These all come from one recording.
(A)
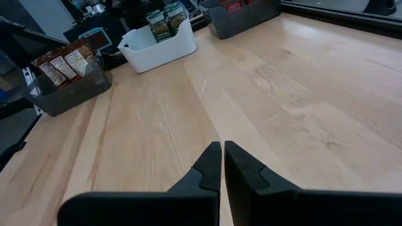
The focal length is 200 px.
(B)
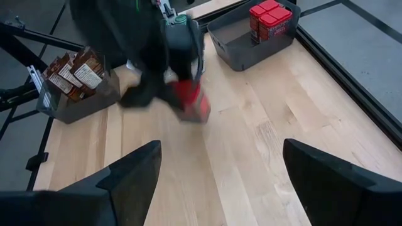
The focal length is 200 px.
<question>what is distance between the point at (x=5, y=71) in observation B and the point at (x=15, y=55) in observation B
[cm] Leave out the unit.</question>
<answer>306</answer>
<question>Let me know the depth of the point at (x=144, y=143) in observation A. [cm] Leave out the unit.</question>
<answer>31</answer>
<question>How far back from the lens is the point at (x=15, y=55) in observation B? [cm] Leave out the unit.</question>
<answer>56</answer>
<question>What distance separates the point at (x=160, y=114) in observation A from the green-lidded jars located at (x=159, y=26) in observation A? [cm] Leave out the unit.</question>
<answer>26</answer>
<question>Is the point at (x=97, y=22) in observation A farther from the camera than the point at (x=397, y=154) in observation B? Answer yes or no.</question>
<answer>Yes</answer>
